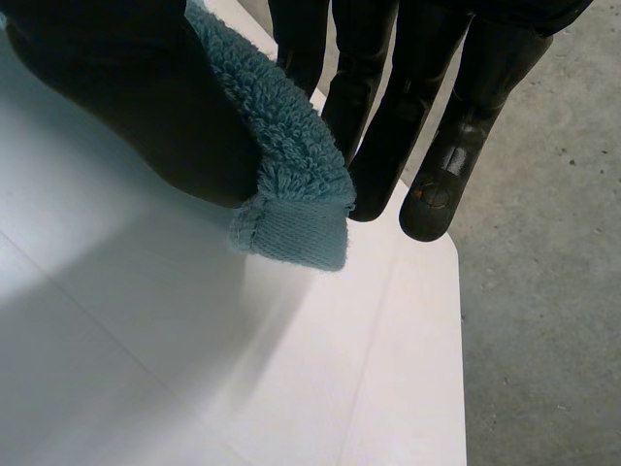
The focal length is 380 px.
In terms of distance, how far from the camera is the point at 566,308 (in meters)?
0.655

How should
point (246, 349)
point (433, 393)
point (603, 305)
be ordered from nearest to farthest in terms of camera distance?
point (246, 349), point (433, 393), point (603, 305)

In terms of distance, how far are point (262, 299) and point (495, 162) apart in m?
0.505

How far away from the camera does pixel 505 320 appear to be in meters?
0.704

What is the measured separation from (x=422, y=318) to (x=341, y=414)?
0.186 meters

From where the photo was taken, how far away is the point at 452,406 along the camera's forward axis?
35.1cm

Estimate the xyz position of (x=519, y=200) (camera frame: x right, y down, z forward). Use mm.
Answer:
(340, -47, 607)

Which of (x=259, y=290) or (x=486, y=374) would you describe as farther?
(x=486, y=374)

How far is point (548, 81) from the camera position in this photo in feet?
1.738

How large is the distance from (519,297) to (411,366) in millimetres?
448

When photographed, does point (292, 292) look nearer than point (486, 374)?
Yes

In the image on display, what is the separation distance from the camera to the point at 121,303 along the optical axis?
0.170 metres

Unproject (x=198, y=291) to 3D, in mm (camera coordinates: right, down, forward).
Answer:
(-58, 33, 204)

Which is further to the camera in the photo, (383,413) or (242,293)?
(383,413)

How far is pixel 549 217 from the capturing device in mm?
604

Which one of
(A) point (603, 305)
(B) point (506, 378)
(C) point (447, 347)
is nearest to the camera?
(C) point (447, 347)

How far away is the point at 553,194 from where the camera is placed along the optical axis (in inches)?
23.16

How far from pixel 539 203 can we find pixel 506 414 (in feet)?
1.548

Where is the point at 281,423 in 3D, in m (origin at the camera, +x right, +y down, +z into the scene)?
(-0.014, 0.104, 0.204)

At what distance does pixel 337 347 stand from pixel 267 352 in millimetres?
69

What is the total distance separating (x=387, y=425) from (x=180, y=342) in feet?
0.553

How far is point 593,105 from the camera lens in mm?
525

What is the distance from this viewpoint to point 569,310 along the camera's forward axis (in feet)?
2.151
